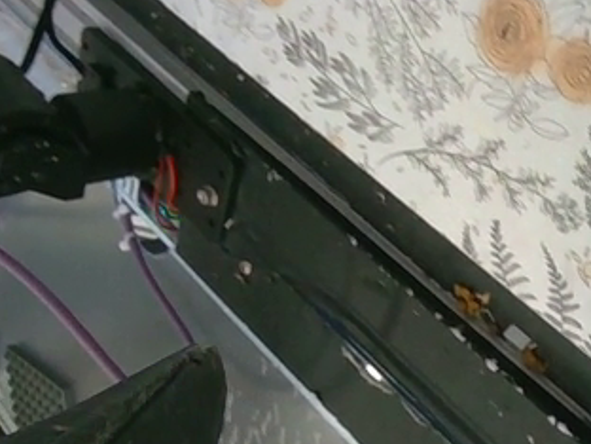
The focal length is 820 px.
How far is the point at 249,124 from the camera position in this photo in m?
0.567

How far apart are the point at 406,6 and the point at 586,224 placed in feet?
0.480

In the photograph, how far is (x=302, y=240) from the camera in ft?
1.709

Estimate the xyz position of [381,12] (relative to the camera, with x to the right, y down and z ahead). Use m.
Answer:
(0.046, -0.109, 0.433)

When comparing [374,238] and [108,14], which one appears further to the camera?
[108,14]

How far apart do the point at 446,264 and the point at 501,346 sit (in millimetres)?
55

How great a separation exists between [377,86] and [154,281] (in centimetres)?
28.6

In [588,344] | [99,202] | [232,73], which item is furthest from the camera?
[99,202]

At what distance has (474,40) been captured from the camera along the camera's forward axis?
38.8cm

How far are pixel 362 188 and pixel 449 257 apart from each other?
77mm

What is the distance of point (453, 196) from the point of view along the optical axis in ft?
1.371

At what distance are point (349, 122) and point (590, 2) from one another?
6.55 inches

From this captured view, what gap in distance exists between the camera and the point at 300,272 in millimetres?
529

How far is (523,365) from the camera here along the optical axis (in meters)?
0.423

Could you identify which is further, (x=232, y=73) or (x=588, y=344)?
(x=232, y=73)

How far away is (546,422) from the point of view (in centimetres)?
39.6

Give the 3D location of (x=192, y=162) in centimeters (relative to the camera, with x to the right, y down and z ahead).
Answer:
(-6.7, -4.0, 58.7)

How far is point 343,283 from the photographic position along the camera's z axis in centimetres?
50.0

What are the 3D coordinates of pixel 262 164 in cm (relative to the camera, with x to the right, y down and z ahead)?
(-1.8, -3.6, 53.7)

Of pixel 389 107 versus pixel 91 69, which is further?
pixel 91 69

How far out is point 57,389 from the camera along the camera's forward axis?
86.4cm

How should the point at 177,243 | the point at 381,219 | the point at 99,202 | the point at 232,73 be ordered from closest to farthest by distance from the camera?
the point at 381,219 < the point at 232,73 < the point at 177,243 < the point at 99,202

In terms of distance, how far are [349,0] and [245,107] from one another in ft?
0.451
